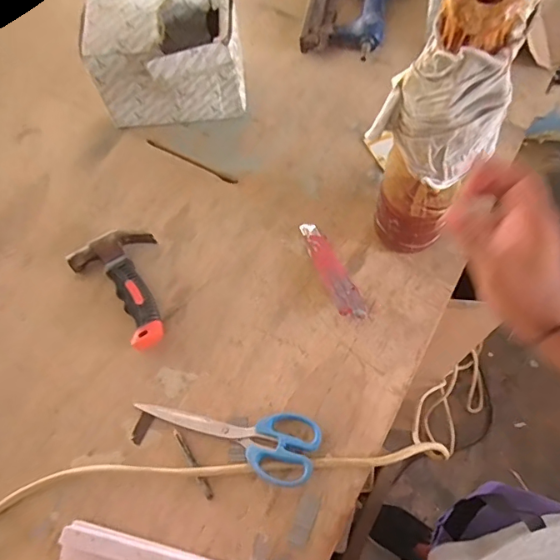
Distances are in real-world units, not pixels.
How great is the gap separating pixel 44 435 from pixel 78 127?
1.437 ft

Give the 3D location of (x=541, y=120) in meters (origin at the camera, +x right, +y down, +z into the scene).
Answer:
(0.835, -0.509, 1.512)

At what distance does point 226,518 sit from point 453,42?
478mm

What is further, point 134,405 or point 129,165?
point 129,165

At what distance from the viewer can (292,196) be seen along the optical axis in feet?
2.129

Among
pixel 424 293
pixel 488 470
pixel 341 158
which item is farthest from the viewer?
pixel 488 470

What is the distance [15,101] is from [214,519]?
0.668 meters

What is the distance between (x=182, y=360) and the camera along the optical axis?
56.9 centimetres

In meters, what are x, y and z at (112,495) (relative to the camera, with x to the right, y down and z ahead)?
(-0.174, 0.223, 0.502)

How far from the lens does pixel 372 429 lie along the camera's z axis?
51.8 cm

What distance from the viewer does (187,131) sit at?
71.5cm

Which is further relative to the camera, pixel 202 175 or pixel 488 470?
pixel 488 470

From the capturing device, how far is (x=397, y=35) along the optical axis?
77.1 cm

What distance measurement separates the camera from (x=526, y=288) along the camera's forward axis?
13.10 inches

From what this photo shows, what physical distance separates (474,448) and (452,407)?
11.9 cm

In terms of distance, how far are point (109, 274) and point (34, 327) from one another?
0.108m

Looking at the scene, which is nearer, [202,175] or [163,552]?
[163,552]

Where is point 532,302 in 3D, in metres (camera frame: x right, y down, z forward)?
(0.180, 0.016, 0.334)

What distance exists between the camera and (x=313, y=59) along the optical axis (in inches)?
29.61

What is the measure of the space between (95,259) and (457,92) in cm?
46.0

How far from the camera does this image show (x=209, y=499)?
0.499 metres

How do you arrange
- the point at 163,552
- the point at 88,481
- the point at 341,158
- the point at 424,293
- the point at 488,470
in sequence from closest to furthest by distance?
the point at 163,552 → the point at 88,481 → the point at 424,293 → the point at 341,158 → the point at 488,470

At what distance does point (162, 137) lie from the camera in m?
0.714
